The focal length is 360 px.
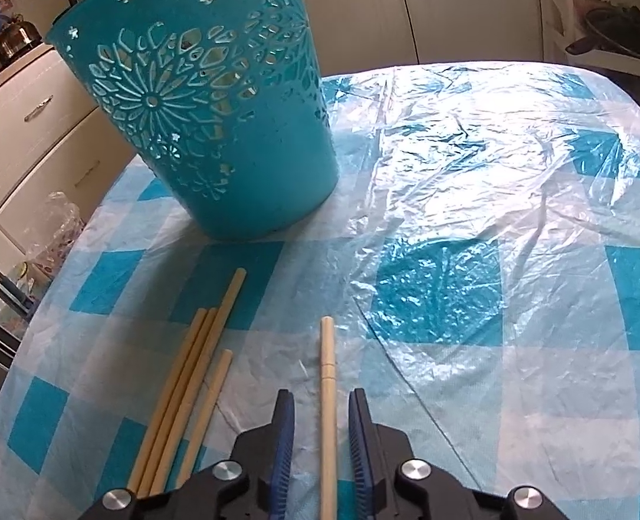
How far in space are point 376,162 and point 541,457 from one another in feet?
0.614

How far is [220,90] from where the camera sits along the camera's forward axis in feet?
0.456

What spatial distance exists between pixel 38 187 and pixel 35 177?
42mm

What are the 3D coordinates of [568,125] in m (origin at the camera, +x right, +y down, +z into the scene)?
(0.175, -0.104, 0.202)

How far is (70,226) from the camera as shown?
826 millimetres

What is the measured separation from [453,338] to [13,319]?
1.025m

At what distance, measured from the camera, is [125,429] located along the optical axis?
0.474 ft

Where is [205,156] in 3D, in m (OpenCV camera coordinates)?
(-0.054, -0.050, 0.162)

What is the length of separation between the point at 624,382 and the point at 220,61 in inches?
7.91

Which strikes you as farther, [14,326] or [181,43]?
[14,326]

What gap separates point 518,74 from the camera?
26.7 centimetres

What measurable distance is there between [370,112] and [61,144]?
126.9cm

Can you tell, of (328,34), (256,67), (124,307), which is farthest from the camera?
(328,34)

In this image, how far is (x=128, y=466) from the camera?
13.0cm

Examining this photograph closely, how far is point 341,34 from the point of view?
94.7 centimetres

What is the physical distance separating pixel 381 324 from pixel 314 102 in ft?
0.385

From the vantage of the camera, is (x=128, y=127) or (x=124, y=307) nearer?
(x=128, y=127)

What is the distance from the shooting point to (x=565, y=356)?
111 millimetres

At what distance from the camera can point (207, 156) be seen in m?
0.162

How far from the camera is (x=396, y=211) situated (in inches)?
7.41

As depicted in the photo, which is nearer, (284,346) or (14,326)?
(284,346)

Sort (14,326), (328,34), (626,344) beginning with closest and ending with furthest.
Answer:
(626,344) → (14,326) → (328,34)

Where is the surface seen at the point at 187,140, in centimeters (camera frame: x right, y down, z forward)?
(-6.0, -5.7, 15.4)
